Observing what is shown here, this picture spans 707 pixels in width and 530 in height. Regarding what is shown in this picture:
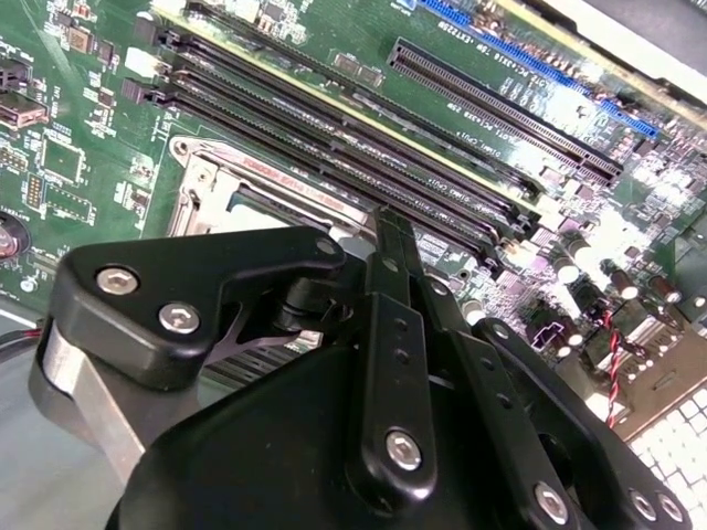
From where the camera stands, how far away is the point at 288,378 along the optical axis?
0.076m

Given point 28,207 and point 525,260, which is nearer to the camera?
point 525,260

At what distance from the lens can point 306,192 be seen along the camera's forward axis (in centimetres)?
17.3

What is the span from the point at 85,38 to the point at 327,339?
0.457 feet

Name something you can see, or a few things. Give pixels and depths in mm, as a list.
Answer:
- socket (211, 182): 172 mm

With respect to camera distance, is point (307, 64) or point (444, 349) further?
point (307, 64)

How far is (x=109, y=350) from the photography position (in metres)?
0.069

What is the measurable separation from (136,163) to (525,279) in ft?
0.552

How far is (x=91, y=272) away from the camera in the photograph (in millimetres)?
72

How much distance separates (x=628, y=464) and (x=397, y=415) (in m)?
0.054

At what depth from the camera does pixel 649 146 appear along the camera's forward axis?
15.4cm

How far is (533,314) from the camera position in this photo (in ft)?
0.632

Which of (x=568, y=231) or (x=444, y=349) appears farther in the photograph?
(x=568, y=231)

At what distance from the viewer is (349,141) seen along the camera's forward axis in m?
0.161

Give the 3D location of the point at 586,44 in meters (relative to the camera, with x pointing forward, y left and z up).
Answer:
(0.084, -0.045, 0.042)

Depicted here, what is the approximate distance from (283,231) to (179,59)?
8.4 cm

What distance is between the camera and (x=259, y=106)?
0.156 metres

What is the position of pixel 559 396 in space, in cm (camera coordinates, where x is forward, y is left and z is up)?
(10.1, -4.8, -3.1)
